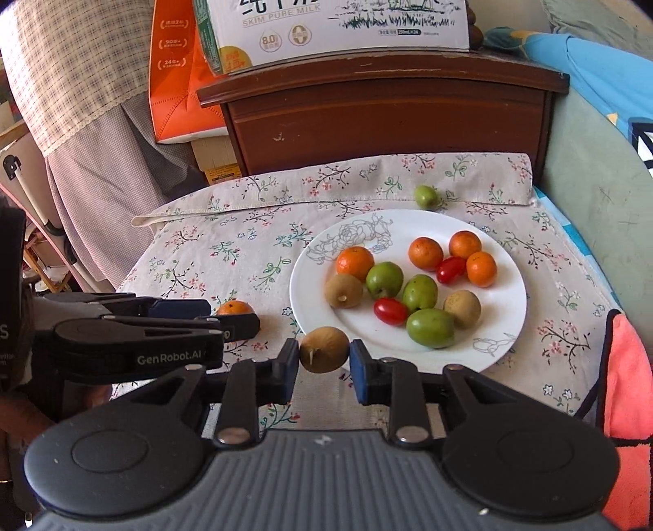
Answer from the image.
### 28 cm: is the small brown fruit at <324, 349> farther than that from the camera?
No

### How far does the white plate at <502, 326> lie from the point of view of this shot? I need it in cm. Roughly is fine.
Somewhere near 20 cm.

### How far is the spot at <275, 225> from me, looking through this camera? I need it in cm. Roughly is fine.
Roughly 36 cm from the viewpoint.

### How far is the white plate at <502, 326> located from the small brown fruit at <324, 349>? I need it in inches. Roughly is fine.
I get 6 in.

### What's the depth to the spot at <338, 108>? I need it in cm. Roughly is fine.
The spot at <338, 108> sits about 34 cm away.

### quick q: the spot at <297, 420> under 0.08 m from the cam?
No

